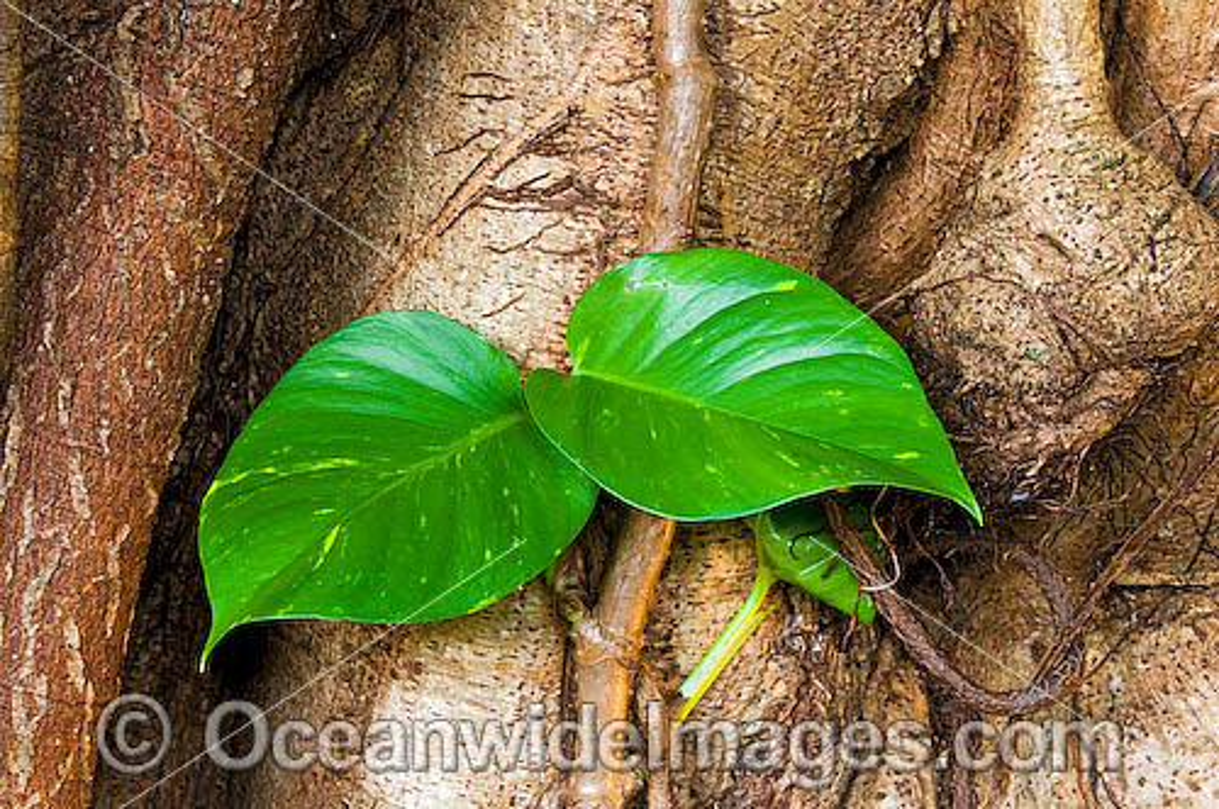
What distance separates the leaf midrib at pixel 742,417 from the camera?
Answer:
45.5 centimeters
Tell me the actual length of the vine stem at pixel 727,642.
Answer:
4.7 centimeters
